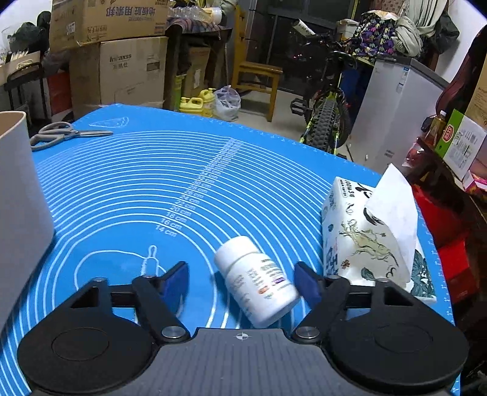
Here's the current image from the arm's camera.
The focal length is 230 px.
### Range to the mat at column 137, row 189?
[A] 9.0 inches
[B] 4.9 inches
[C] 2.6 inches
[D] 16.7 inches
[A] 9.0 inches

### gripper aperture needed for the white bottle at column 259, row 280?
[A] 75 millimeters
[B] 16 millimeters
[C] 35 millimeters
[C] 35 millimeters

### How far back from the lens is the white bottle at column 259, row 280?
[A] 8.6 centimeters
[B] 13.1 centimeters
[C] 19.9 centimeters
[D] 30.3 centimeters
[B] 13.1 centimeters

